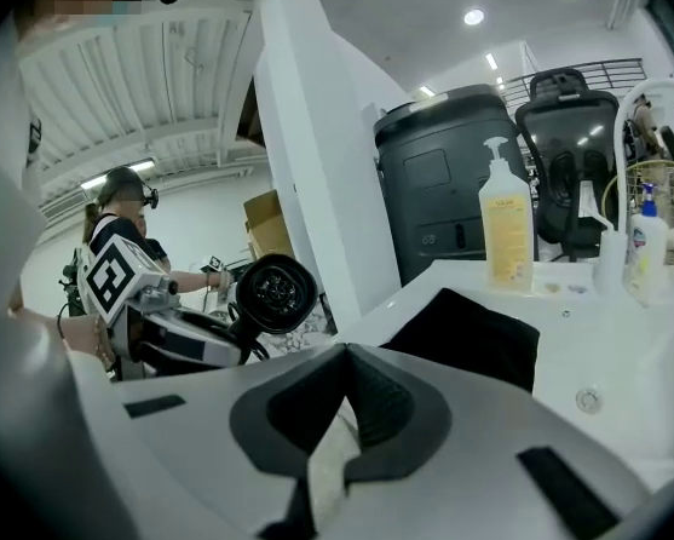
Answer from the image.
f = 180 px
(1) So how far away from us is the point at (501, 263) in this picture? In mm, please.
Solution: 288 millimetres.
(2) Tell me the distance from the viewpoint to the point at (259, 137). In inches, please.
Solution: 98.3 inches.
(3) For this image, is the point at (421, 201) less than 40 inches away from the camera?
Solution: Yes.
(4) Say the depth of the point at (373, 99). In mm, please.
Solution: 1755 millimetres.
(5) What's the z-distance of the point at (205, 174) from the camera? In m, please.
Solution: 2.875 metres.
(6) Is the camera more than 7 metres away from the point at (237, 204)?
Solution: No.
